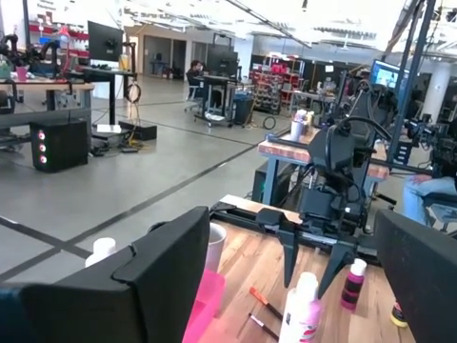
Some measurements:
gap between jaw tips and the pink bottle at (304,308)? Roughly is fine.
about 14 inches
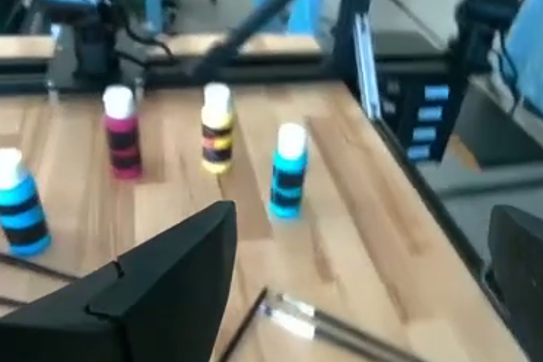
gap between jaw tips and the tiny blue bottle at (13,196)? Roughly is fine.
about 15 inches
